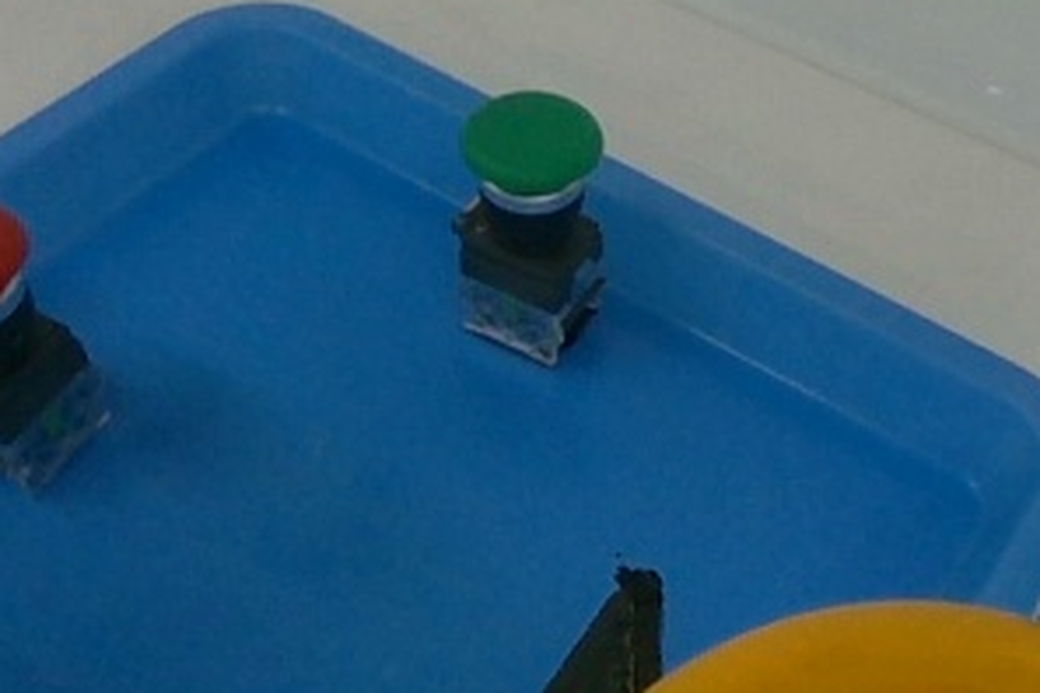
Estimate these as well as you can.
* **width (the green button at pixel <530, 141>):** 3.6 centimeters
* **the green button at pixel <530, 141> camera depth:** 37.3 centimeters
